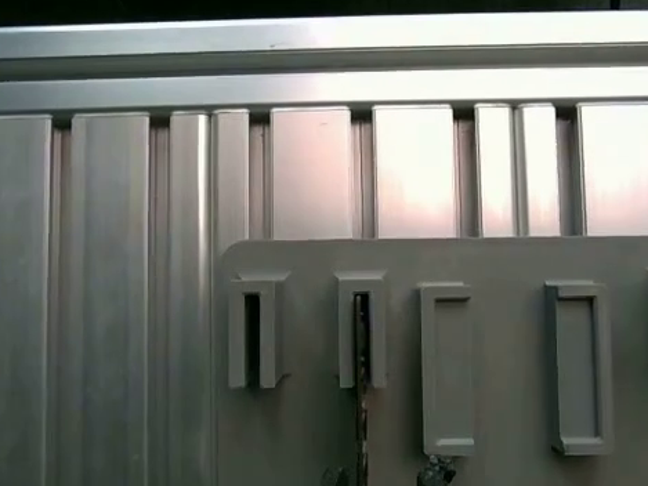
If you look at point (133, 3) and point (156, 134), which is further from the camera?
point (133, 3)

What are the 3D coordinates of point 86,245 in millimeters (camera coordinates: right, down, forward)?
(-92, 1, 212)

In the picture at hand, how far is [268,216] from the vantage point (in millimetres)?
212

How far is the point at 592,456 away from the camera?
19.8cm

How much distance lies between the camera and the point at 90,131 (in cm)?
21.4

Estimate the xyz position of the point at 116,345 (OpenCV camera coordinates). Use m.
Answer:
(-0.079, 0.039, 0.210)

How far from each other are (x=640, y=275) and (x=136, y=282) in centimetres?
19.0

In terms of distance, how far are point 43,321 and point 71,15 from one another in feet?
3.322

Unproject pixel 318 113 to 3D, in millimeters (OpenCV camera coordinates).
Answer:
(-2, -50, 212)

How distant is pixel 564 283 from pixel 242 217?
0.398 ft

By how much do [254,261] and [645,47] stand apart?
173mm

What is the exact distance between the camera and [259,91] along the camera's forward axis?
0.699 feet

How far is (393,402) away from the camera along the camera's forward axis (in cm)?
20.0

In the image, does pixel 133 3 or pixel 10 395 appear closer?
pixel 10 395

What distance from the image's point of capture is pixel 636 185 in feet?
0.685

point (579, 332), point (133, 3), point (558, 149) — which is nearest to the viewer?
point (579, 332)

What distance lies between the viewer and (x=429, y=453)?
0.189 m

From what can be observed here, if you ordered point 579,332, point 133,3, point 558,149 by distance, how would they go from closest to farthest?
1. point 579,332
2. point 558,149
3. point 133,3

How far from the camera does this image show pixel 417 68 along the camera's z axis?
217 millimetres

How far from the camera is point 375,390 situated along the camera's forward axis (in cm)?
20.0

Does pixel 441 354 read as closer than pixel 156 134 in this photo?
Yes

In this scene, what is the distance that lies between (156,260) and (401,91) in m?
0.115

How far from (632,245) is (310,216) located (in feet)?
0.397
